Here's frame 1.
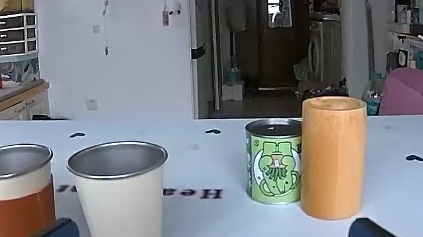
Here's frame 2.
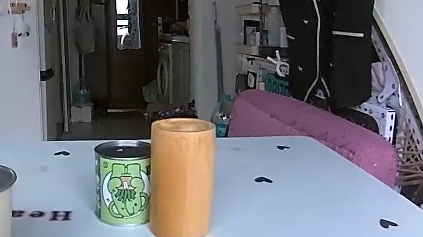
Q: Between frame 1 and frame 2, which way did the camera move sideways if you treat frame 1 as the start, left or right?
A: Right.
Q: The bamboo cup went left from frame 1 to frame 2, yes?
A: Yes.
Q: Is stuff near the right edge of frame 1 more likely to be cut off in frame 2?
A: No.
